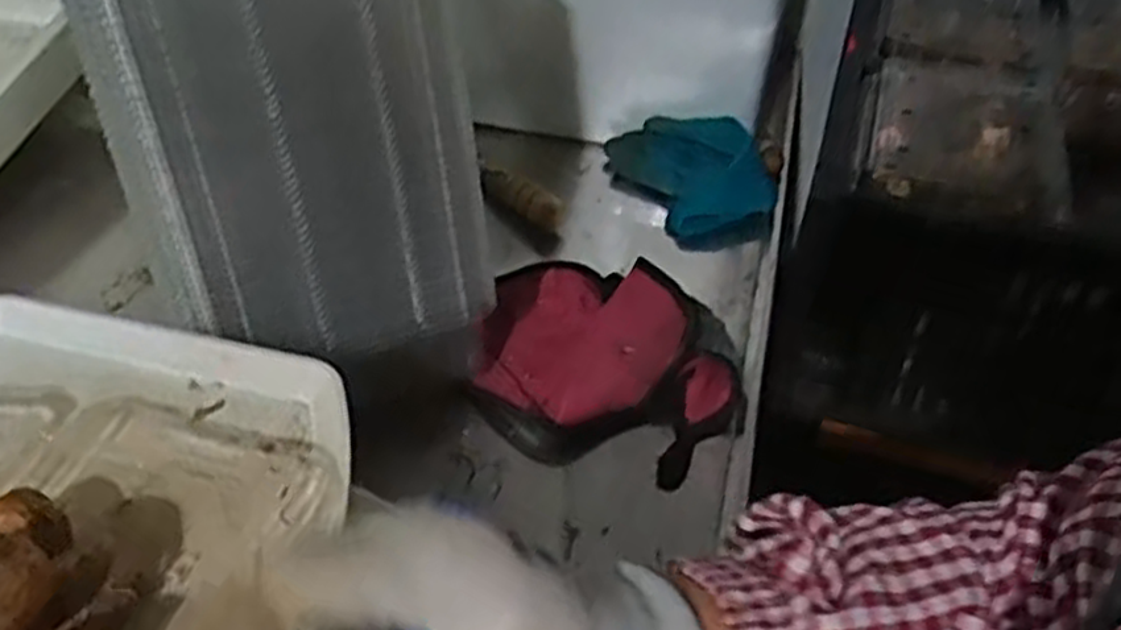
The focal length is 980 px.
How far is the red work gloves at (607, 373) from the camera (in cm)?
60.1
